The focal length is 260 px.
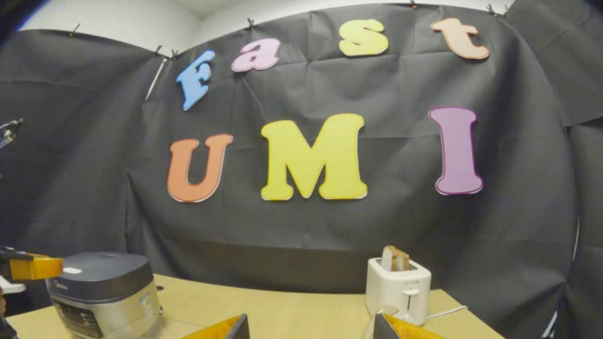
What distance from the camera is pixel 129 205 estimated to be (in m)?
1.05

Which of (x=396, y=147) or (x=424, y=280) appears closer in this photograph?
(x=424, y=280)

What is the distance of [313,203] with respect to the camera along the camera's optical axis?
79.2cm

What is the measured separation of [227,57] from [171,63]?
488mm

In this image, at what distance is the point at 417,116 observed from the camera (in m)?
0.73

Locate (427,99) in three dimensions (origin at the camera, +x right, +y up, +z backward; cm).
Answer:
(39.2, 27.7, -73.2)

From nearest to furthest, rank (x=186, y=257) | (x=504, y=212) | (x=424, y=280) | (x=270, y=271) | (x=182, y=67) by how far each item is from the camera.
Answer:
(x=424, y=280)
(x=504, y=212)
(x=270, y=271)
(x=186, y=257)
(x=182, y=67)

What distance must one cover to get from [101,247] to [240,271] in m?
0.74

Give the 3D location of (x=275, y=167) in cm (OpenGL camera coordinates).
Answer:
(-8.6, 1.2, -87.1)

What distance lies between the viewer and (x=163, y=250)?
97.6 centimetres

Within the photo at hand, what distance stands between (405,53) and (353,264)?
0.86m

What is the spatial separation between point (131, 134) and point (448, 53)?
1490 millimetres

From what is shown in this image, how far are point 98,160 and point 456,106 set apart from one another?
1496mm

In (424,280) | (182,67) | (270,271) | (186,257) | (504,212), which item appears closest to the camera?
(424,280)

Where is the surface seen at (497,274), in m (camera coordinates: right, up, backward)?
(0.602, -0.315, -0.543)

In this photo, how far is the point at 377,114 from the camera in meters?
0.78

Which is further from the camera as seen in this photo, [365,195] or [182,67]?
[182,67]

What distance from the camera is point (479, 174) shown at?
62.5cm

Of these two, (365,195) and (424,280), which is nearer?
(424,280)

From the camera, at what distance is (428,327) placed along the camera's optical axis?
41.7 centimetres

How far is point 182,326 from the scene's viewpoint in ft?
1.52

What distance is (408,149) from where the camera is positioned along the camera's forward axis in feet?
2.35

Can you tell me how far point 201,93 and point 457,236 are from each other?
125.1 cm
